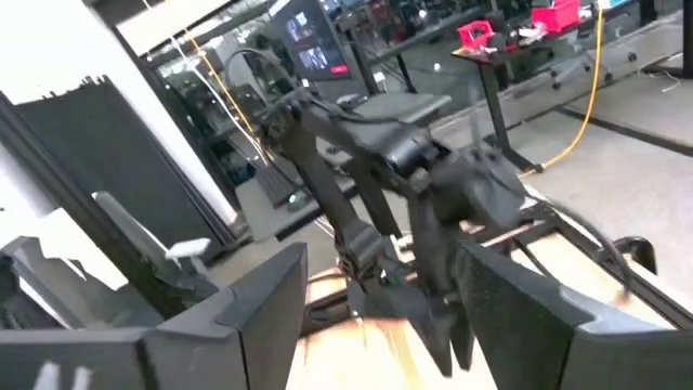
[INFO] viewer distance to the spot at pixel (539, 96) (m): 3.27
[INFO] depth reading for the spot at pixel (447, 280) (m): 0.37
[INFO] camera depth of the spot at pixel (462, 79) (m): 3.61
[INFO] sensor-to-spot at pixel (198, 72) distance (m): 3.38
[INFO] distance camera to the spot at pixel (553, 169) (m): 2.23
